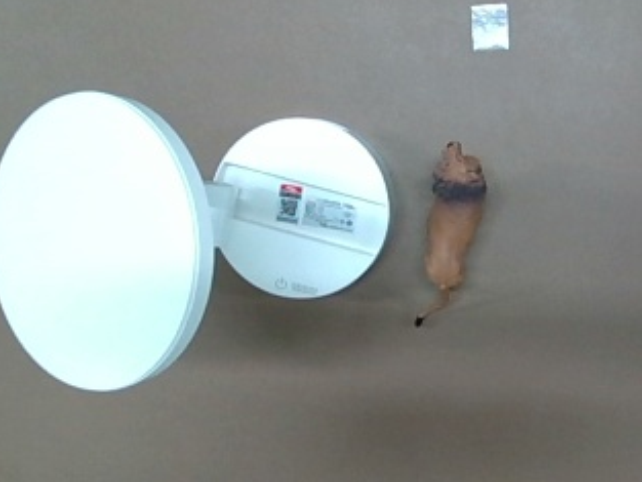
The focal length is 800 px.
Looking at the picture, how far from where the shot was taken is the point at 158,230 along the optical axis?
31.0 centimetres

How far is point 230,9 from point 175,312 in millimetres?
300

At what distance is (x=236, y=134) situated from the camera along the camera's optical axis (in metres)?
0.556

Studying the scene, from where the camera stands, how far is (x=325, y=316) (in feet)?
1.834

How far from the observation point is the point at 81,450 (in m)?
0.606

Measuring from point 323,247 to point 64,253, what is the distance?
214 mm

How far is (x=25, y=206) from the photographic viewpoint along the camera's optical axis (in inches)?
13.54

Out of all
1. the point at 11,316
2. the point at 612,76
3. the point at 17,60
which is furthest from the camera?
the point at 17,60

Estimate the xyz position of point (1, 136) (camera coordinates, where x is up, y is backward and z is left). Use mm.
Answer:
(73, -589, 217)

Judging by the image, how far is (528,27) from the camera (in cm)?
50.8

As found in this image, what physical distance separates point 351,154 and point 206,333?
0.554ft

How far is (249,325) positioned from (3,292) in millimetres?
235

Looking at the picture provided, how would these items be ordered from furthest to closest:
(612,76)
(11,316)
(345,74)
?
(345,74) → (612,76) → (11,316)

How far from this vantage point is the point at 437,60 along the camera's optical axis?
523 millimetres

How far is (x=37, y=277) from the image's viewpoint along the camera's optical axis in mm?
343

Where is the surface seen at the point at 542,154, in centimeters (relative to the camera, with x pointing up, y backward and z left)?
(5.8, -51.6, -14.8)

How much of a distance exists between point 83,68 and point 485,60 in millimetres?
273

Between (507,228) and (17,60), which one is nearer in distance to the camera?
(507,228)

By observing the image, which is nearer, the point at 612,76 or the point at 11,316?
the point at 11,316

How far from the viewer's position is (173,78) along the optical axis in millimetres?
560

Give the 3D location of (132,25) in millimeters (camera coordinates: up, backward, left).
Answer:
(146, -561, 125)

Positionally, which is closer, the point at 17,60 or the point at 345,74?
the point at 345,74

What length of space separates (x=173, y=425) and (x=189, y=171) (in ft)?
1.078
